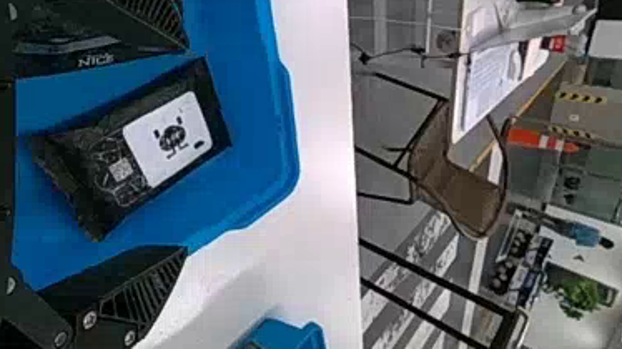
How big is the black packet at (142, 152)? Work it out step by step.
Physical size ≈ 13.3 cm
Edges: (62, 190), (220, 116)
Apparent size = √((220 - 62)² + (190 - 116)²) = 174 px
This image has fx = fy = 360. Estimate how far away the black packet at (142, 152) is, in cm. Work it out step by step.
Distance = focal length × physical size / apparent size = 360 × 13.3 / 174 = 27.5 cm
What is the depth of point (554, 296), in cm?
780.0
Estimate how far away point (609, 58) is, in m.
8.184
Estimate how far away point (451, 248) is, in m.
4.080
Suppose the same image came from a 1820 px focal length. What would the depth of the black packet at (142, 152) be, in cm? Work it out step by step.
Distance = focal length × physical size / apparent size = 1820 × 13.3 / 174 = 139.1 cm
